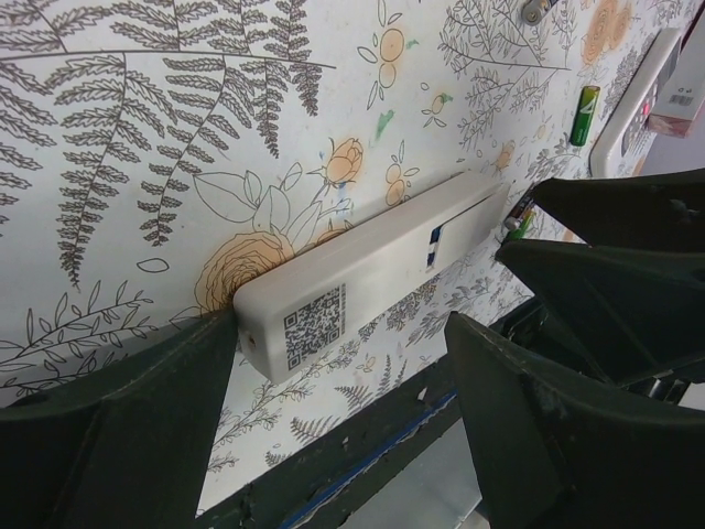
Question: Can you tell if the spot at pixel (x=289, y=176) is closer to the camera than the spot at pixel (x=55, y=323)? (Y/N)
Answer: N.

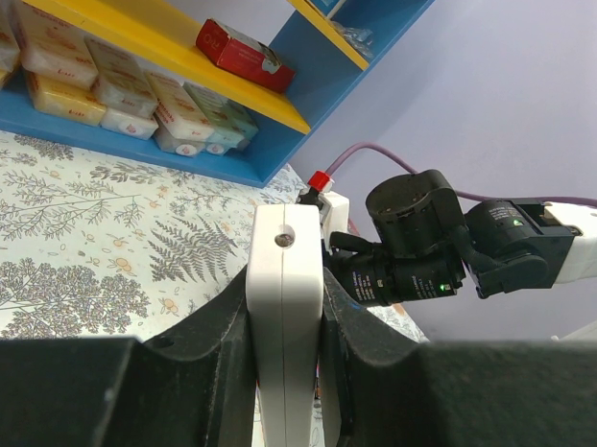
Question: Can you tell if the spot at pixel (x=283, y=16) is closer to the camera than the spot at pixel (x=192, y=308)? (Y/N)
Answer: N.

